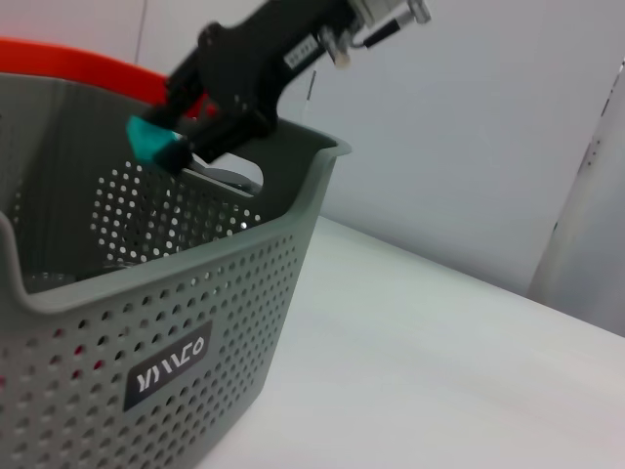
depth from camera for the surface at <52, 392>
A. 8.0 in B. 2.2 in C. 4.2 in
A
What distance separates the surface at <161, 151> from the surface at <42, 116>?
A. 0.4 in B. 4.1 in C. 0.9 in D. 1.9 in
B
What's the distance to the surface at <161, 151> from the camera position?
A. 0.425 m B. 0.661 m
A
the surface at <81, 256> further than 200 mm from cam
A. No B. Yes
B
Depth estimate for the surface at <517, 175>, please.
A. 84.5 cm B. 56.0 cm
A
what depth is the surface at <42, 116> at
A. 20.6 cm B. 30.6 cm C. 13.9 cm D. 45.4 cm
D
